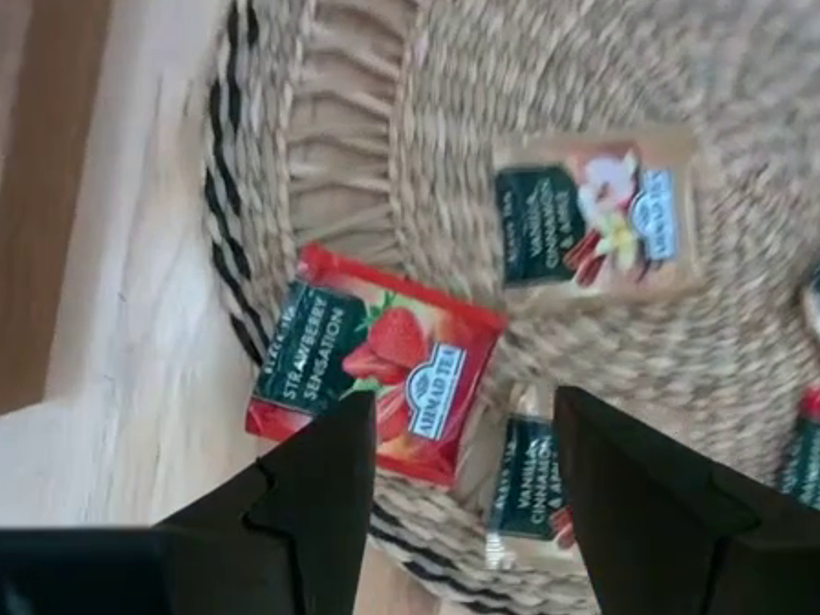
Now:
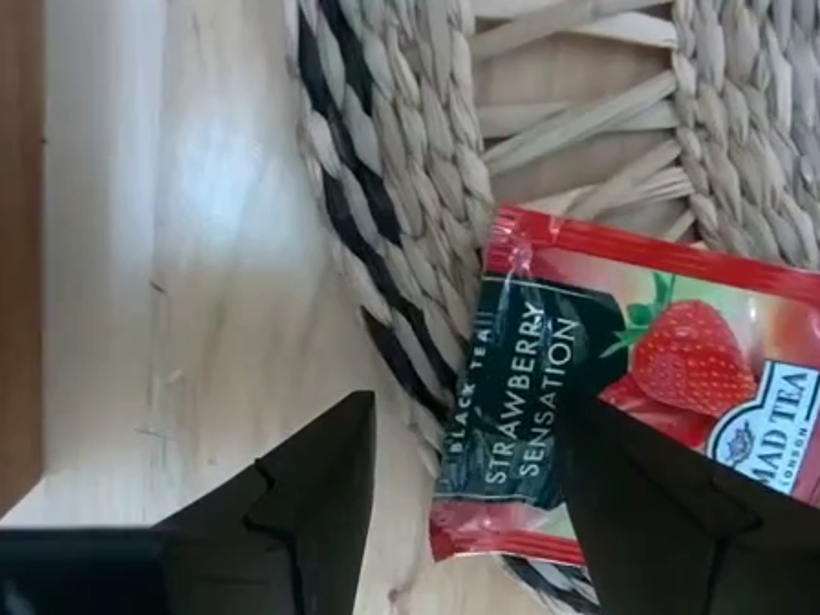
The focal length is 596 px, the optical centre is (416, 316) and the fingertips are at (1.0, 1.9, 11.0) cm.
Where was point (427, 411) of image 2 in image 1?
[257, 364]
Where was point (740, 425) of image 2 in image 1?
[422, 374]
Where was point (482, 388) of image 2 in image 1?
[286, 340]
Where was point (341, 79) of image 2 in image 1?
[224, 199]
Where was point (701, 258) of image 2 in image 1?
[409, 287]
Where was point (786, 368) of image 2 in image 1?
[445, 347]
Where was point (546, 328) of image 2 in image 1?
[326, 313]
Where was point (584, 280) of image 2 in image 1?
[349, 290]
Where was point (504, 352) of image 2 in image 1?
[301, 322]
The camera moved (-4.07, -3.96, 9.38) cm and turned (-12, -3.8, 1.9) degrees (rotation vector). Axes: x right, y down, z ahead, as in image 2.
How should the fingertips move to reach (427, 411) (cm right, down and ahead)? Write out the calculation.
In image 1: (257, 364)
Lens distortion: small
Without the rotation = (257, 364) rotated by (12, 3.8, -1.9) degrees = (298, 243)
Parallax in y = 243 - 411 = -168 px
Pixels from centre = 243 - 316 = -73 px
Depth = (focal length · move down - pixels from centre · move ahead) / parallax = (596 · (-3.96) - (-73) · 9.38) / (-168) = (-2360.16 - (-684.74)) / (-168) = -1675.42 / (-168) = 10.0 cm
Right of the camera = (x - centre x) · depth / focal length = (427 - 416) · 10.0 / 596 = 0.2 cm
Down from the camera = (y - centre y) · depth / focal length = (411 - 316) · 10.0 / 596 = 1.6 cm
From the fingertips = (right, down, depth) - fingertips = (0.2, 1.6, 10.0) - (1.0, 1.9, 11.0) = (-0.8, -0.3, -1.0) cm
Would closing now pinch that exact spot? yes
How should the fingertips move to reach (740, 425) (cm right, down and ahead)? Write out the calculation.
In image 1: (422, 374)
Lens distortion: small
Without the rotation = (422, 374) rotated by (12, 3.8, -1.9) degrees = (462, 248)
Parallax in x = 462 - 740 = -278 px
Pixels from centre = 462 - 416 = 46 px
Depth = (focal length · move right - pixels from centre · move ahead) / parallax = (596 · (-4.07) - 46 · 9.38) / (-278) = (-2425.72 - 431.48) / (-278) = -2857.2 / (-278) = 10.3 cm
Right of the camera = (x - centre x) · depth / focal length = (740 - 416) · 10.3 / 596 = 5.6 cm
Down from the camera = (y - centre y) · depth / focal length = (425 - 316) · 10.3 / 596 = 1.9 cm
From the fingertips = (right, down, depth) - fingertips = (5.6, 1.9, 10.3) - (1.0, 1.9, 11.0) = (4.6, 0.0, -0.7) cm
Would closing now pinch that exact spot? maybe
